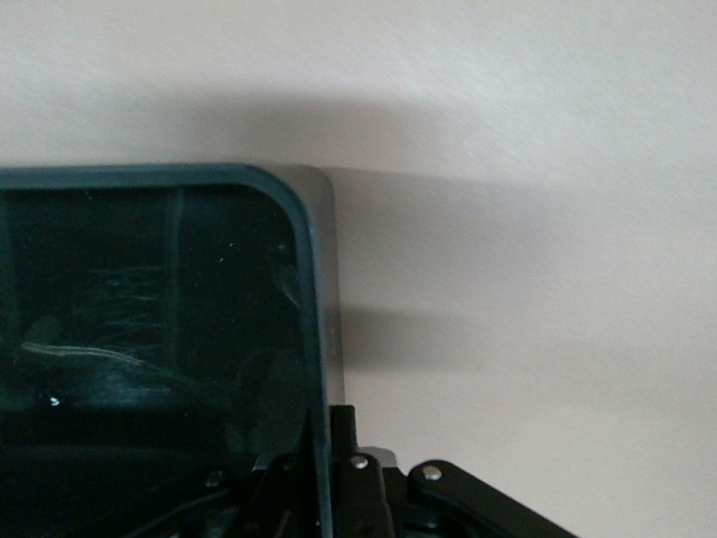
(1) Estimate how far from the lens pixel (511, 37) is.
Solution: about 15.9 centimetres
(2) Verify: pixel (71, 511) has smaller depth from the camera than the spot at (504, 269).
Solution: no
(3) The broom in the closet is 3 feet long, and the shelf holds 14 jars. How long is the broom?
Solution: The broom is 3 feet long.
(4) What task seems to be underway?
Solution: The gripper seems to be at the edge of a dark, glossy object, perhaps to grasp or touch it.
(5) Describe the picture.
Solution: A dark, glossy object with a rounded, blue-grey rim sits against a pale surface with soft shadows, with black gripper parts at the bottom of the view.
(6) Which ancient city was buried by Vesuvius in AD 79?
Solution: Pompeii was buried when Mount Vesuvius erupted in AD 79.
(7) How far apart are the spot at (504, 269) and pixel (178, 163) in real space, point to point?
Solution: about 14.4 centimetres
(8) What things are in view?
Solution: There is a dark, glossy object with a rounded corner, black gripper parts with metal screws, and a plain pale surface.
